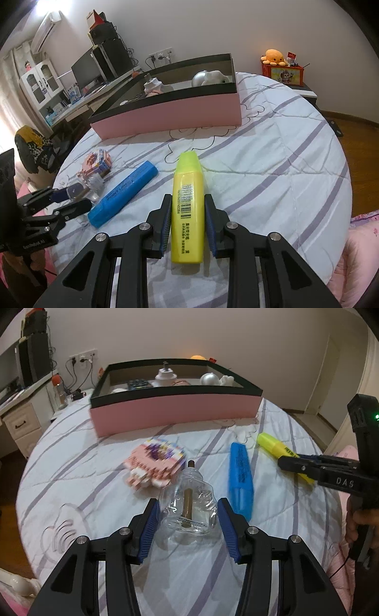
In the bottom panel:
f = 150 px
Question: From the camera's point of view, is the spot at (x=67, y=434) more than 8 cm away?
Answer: yep

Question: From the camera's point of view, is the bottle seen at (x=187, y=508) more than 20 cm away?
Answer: nope

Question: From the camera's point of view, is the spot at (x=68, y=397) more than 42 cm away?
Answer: yep

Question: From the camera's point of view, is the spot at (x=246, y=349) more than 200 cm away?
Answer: nope

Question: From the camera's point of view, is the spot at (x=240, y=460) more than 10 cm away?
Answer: yep

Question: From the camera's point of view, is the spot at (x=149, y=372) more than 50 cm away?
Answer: nope

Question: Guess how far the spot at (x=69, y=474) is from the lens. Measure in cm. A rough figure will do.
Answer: 13 cm

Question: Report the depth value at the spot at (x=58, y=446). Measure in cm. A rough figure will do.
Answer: 16 cm

